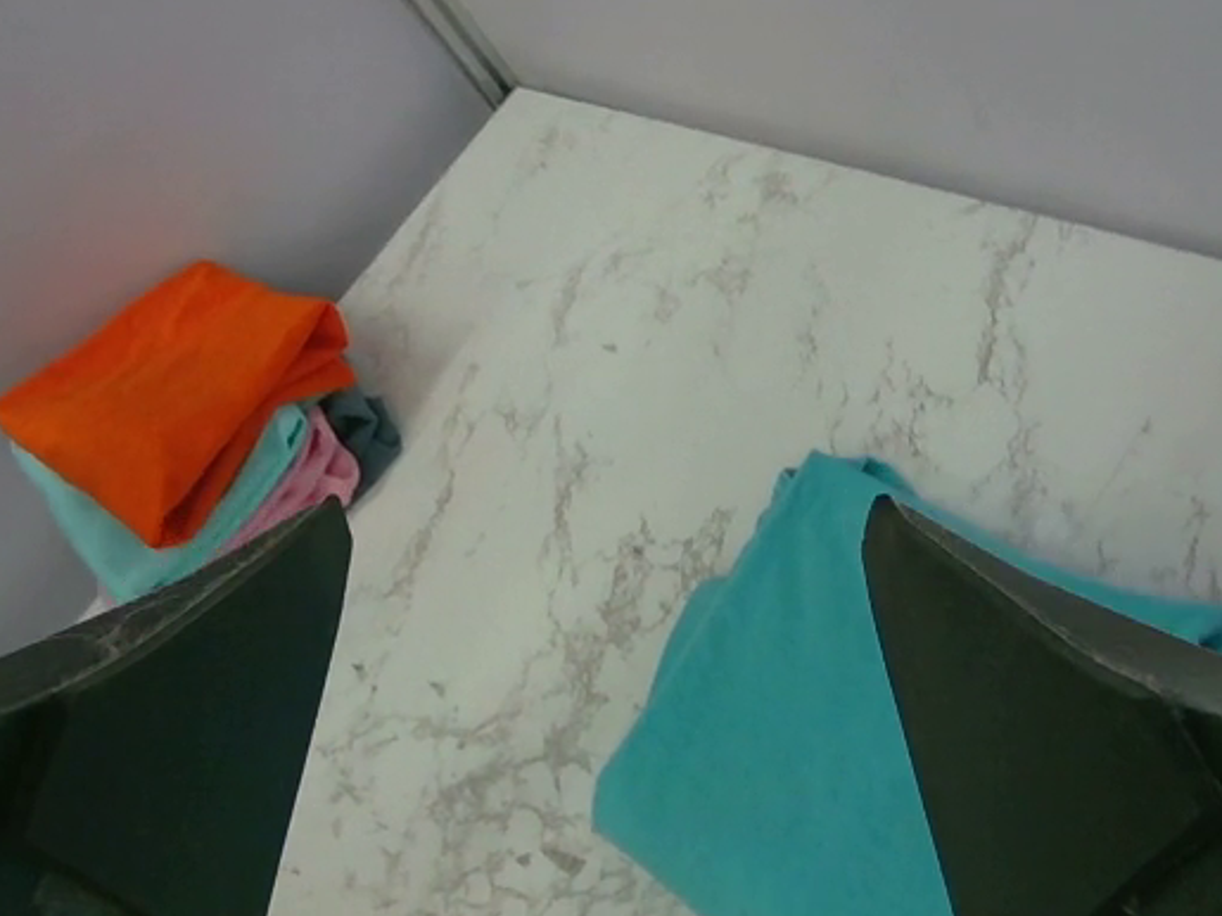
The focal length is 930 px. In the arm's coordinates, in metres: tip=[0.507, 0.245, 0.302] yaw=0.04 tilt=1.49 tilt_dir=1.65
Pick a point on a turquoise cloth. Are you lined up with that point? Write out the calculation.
Turquoise cloth: pixel (758, 786)
Where the gripper would land if lowered vertically: (947, 832)
Error right in the image ≈ -0.065 m
Error up in the image ≈ 0.019 m
Image right, in the arm's axes = (cos(yaw), sin(yaw)) = (cos(0.04), sin(0.04)) = (0.999, 0.040)
Image up, in the arm's axes = (-sin(yaw), cos(yaw)) = (-0.040, 0.999)
Move = error right × image right + error up × image up = -0.065 × (0.999, 0.040) + 0.019 × (-0.040, 0.999) = (-0.066, 0.016) m
Goal = tip + move = (0.507, 0.245) + (-0.066, 0.016) = (0.441, 0.261) m
Length of the move = √((-0.066)² + 0.016²) = 0.068 m
Lined up (within 0.02 m)? 0.068 ≥ 0.02, so no
